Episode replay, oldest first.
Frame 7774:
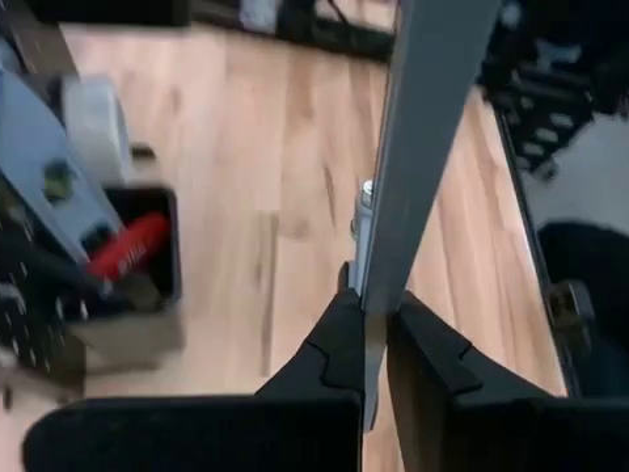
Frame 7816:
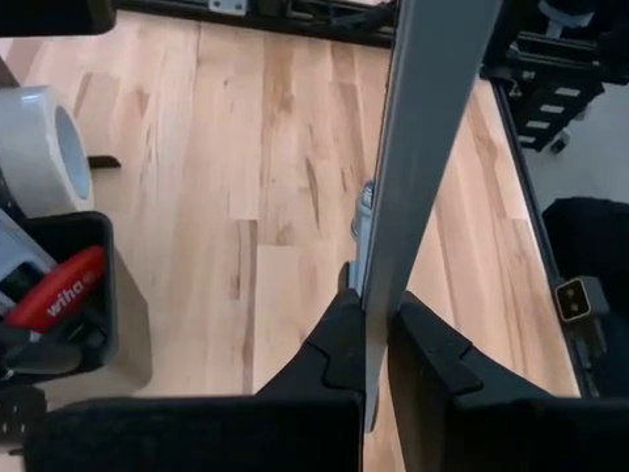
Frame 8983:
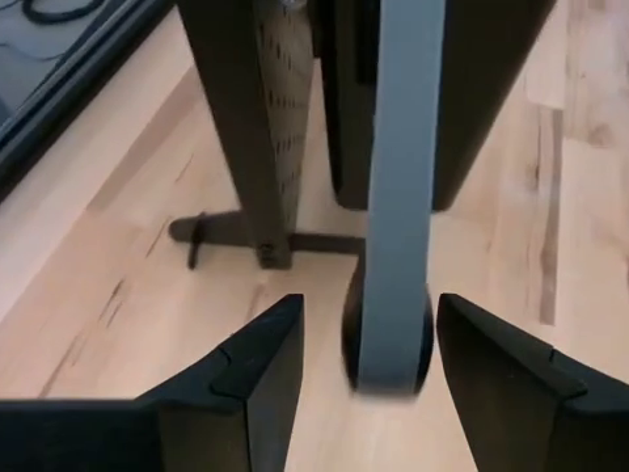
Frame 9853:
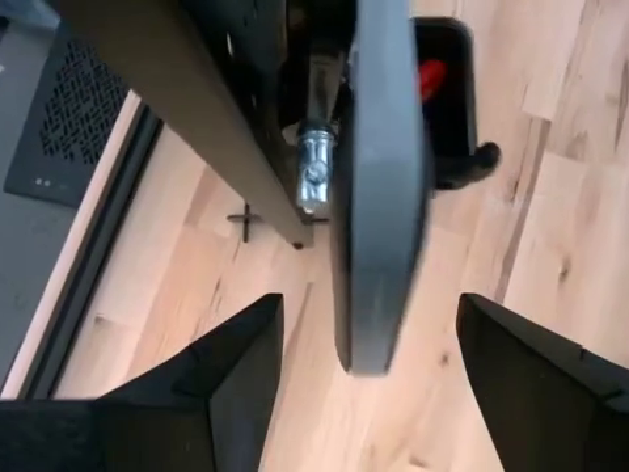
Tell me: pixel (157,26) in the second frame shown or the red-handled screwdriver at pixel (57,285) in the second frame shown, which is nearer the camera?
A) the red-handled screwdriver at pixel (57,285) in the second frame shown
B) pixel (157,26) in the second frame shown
A
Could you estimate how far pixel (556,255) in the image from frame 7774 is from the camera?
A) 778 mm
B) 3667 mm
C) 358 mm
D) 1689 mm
A
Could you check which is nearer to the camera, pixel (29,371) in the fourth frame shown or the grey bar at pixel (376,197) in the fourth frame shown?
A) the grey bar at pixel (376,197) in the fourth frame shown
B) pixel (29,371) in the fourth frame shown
A
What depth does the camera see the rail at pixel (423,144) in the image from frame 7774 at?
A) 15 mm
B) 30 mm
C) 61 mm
C
